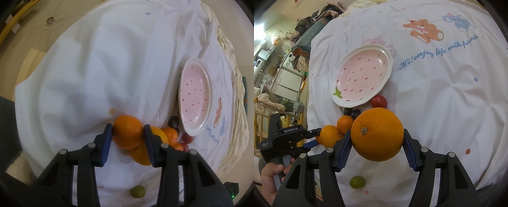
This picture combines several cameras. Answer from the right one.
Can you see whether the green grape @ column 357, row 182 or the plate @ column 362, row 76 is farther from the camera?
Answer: the plate
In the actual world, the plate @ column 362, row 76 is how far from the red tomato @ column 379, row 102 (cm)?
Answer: 11.2 cm
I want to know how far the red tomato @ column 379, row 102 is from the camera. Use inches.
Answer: 7.6 in
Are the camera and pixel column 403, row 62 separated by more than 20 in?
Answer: no
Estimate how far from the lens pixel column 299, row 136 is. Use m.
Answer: 0.157 m
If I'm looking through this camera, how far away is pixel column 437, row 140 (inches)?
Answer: 5.0 in
